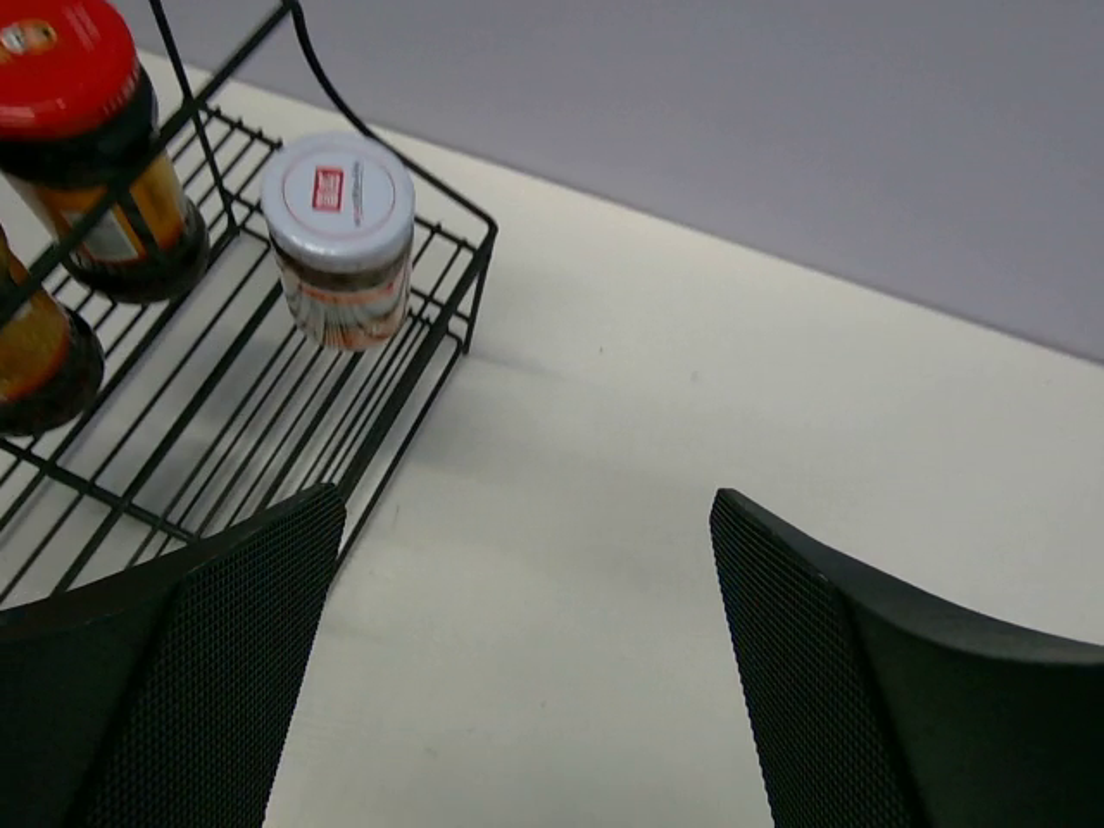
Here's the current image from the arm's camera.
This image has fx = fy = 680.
- longest dimension the silver-lidded jar at x=338, y=190
A. 18.5 centimetres
B. 10.1 centimetres
- B. 10.1 centimetres
- ok so the rack at x=219, y=414 and the silver-lidded jar at x=338, y=190, which one is further away from the camera in this shot
A. the silver-lidded jar
B. the rack
- B. the rack
- From this photo, how wide is the silver-lidded jar at x=338, y=190?
A. 2.8 centimetres
B. 1.4 centimetres
C. 5.4 centimetres
- C. 5.4 centimetres
- Which object lies further away from the lens, the black-capped jar at x=52, y=357 or the red-lidded jar at x=78, y=102?
A. the black-capped jar
B. the red-lidded jar
- A. the black-capped jar
